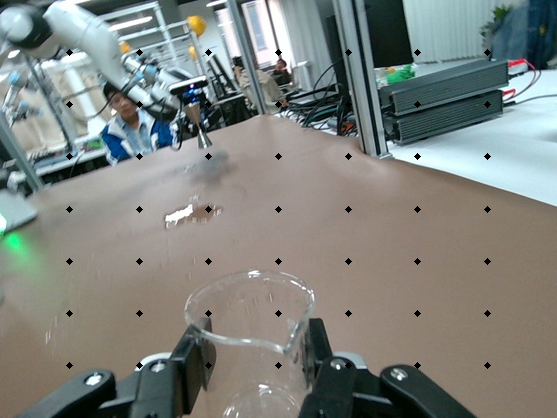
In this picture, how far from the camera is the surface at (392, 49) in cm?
97.2 cm.

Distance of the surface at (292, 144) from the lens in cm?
101.2 cm.

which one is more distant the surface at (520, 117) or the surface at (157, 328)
The surface at (520, 117).

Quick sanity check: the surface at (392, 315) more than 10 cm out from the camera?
Yes.

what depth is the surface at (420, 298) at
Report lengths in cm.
32.1 cm.

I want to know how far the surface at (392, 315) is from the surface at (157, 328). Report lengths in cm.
26.4 cm.

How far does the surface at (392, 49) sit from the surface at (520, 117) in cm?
41.6 cm.

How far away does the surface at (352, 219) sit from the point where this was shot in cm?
49.7 cm.

